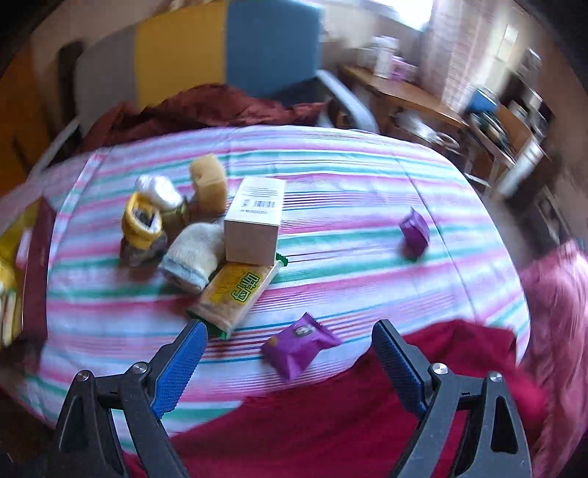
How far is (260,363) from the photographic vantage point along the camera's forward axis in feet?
0.659

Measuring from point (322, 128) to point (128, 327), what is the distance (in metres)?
0.494

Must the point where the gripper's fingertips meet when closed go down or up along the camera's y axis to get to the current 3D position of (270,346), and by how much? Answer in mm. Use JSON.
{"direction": "down", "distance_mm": 43}

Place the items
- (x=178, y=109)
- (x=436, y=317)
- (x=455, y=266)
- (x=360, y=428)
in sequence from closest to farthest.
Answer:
(x=360, y=428)
(x=436, y=317)
(x=455, y=266)
(x=178, y=109)

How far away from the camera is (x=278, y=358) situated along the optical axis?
0.175m

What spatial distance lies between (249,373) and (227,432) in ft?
0.213

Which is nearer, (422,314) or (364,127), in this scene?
(422,314)

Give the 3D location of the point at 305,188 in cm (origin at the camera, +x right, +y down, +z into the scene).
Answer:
(2.6, -10.3, 32.7)

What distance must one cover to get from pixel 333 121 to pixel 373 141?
875mm

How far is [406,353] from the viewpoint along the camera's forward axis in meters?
0.078

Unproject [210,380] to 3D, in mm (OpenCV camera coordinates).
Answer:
(-76, 120, 186)

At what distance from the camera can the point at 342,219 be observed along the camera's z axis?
0.304 m

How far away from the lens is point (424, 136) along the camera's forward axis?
29.55 inches

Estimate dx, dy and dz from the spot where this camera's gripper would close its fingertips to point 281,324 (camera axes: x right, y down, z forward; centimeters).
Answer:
(-0.9, 3.3, 9.5)

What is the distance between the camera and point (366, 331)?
0.747 ft

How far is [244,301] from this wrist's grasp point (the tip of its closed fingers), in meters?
0.094

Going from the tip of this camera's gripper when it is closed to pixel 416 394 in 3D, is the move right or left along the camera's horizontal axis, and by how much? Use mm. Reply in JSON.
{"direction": "right", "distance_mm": 44}

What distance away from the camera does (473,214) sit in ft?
1.186

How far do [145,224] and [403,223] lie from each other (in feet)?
1.058

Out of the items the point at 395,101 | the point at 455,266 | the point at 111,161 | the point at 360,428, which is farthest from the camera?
the point at 395,101

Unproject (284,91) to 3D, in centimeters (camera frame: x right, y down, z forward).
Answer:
(-1.9, -67.1, 74.0)

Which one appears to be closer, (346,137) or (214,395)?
(214,395)

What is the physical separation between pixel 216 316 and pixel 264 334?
0.169ft

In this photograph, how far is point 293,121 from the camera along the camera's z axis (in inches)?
19.61

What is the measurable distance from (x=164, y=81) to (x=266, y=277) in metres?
0.935

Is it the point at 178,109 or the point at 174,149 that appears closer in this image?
the point at 174,149

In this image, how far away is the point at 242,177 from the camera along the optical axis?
32.7 cm
